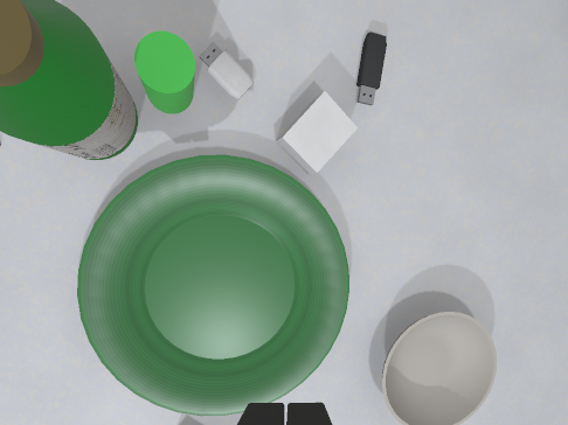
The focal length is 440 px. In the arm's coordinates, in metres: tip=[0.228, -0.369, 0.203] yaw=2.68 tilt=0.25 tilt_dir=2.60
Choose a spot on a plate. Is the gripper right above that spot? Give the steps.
Plate: pixel (213, 285)
Where the gripper would land: (223, 274)
Gap right in the picture ≈ -0.008 m
Gap up in the picture ≈ -0.008 m
Picture right, in the arm's axes = (cos(yaw), sin(yaw)) = (cos(2.68), sin(2.68)) = (-0.895, 0.445)
Picture up, in the arm's axes = (-sin(yaw), cos(yaw)) = (-0.445, -0.895)
Move = gap right × picture right + gap up × picture up = -0.008 × (-0.895, 0.445) + (-0.008) × (-0.445, -0.895) = (0.011, 0.004) m
Goal = tip + move = (0.228, -0.369) + (0.011, 0.004) = (0.239, -0.365) m
Length of the move = √(0.011² + 0.004²) = 0.012 m
Lined up (within 0.02 m)? 0.012 < 0.02, so yes
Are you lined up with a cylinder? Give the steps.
Cylinder: pixel (166, 70)
Where the gripper would land: (223, 274)
Gap right in the picture ≈ -0.031 m
Gap up in the picture ≈ 0.127 m
Picture right, in the arm's axes = (cos(yaw), sin(yaw)) = (cos(2.68), sin(2.68)) = (-0.895, 0.445)
Picture up, in the arm's axes = (-sin(yaw), cos(yaw)) = (-0.445, -0.895)
Move = gap right × picture right + gap up × picture up = -0.031 × (-0.895, 0.445) + 0.127 × (-0.445, -0.895) = (-0.029, -0.127) m
Goal = tip + move = (0.228, -0.369) + (-0.029, -0.127) = (0.199, -0.496) m
Length of the move = √((-0.029)² + (-0.127)²) = 0.130 m
Lined up (within 0.02 m)? 0.130 ≥ 0.02, so no
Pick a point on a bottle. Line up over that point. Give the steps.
Bottle: pixel (36, 75)
Where the gripper would land: (223, 274)
Gap right in the picture ≈ -0.072 m
Gap up in the picture ≈ 0.103 m
Picture right, in the arm's axes = (cos(yaw), sin(yaw)) = (cos(2.68), sin(2.68)) = (-0.895, 0.445)
Picture up, in the arm's axes = (-sin(yaw), cos(yaw)) = (-0.445, -0.895)
Move = gap right × picture right + gap up × picture up = -0.072 × (-0.895, 0.445) + 0.103 × (-0.445, -0.895) = (0.019, -0.124) m
Goal = tip + move = (0.228, -0.369) + (0.019, -0.124) = (0.247, -0.493) m
Length of the move = √(0.019² + (-0.124)²) = 0.125 m
Lined up before the move (within 0.02 m)? 0.125 ≥ 0.02, so no
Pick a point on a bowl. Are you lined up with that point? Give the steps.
Bowl: pixel (438, 371)
Where the gripper would land: (223, 274)
Gap right in the picture ≈ 0.190 m
Gap up in the picture ≈ -0.101 m
Picture right, in the arm's axes = (cos(yaw), sin(yaw)) = (cos(2.68), sin(2.68)) = (-0.895, 0.445)
Picture up, in the arm's axes = (-sin(yaw), cos(yaw)) = (-0.445, -0.895)
Move = gap right × picture right + gap up × picture up = 0.190 × (-0.895, 0.445) + (-0.101) × (-0.445, -0.895) = (-0.125, 0.175) m
Goal = tip + move = (0.228, -0.369) + (-0.125, 0.175) = (0.103, -0.194) m
Length of the move = √((-0.125)² + 0.175²) = 0.215 m
Lined up (within 0.02 m)? 0.215 ≥ 0.02, so no
